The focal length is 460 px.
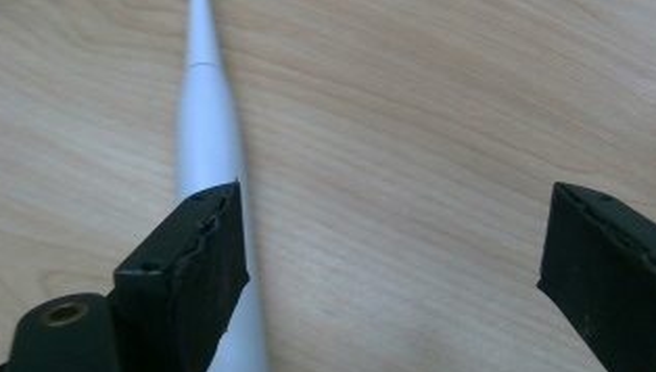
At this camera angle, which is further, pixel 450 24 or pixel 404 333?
pixel 450 24

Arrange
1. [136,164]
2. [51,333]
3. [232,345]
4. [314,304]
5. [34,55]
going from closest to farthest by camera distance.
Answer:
[51,333], [232,345], [314,304], [136,164], [34,55]

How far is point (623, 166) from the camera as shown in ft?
0.595

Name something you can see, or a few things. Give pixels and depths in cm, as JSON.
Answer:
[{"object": "toothbrush", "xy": [201, 109], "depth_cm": 17.0}]

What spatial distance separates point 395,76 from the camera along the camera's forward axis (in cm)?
20.1

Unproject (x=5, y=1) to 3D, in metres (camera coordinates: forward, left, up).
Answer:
(0.220, 0.150, 0.087)

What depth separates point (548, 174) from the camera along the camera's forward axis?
18.0 centimetres

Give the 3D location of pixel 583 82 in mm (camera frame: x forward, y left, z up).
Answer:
(200, -117, 47)

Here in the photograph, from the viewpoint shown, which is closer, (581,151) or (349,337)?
(349,337)

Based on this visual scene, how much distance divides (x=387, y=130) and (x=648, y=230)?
123mm

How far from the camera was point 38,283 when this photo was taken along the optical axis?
6.42 inches

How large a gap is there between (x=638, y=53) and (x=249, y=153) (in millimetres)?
189

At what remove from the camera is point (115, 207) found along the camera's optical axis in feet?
0.574

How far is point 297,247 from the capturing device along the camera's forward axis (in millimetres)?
168

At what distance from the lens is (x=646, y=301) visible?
67 mm

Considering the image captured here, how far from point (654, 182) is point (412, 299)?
0.115m

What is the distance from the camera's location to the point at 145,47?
208 mm

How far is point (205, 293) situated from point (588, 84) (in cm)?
19.5
